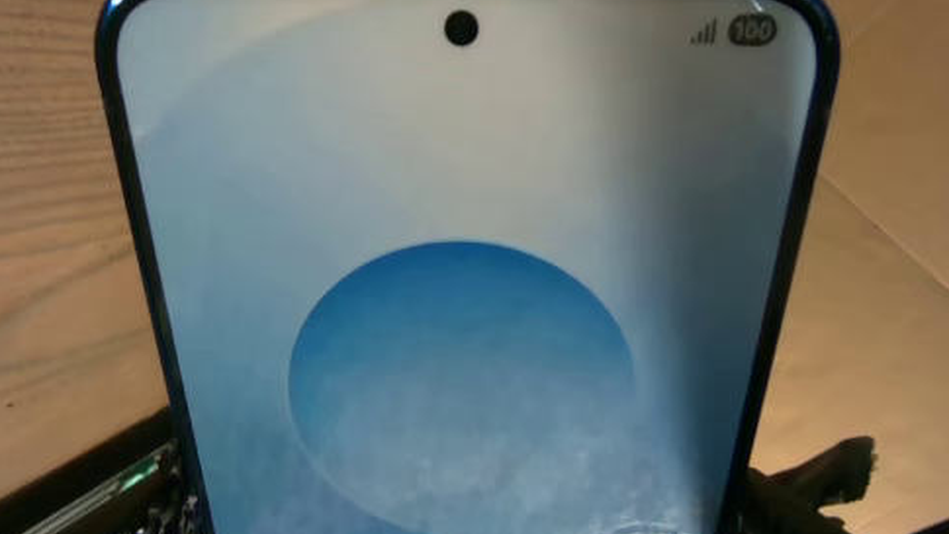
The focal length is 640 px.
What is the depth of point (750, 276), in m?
0.072
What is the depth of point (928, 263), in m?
0.755
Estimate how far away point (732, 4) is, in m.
0.062
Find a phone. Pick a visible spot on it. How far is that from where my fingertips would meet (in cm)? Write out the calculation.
Where the fingertips would meet: at (461, 499), depth: about 9.5 cm
Phone: at (470, 169), depth: about 6.8 cm
Forward = object depth - fingertip depth = 6.8 - 9.5 = -2.7 cm
Right of the fingertips: about 0.1 cm
Down from the fingertips: about -4.5 cm
Distance = sqrt(forward^2 + right^2 + down^2) = sqrt((-2.7)^2 + 0.1^2 + (-4.5)^2) = 5.2 cm
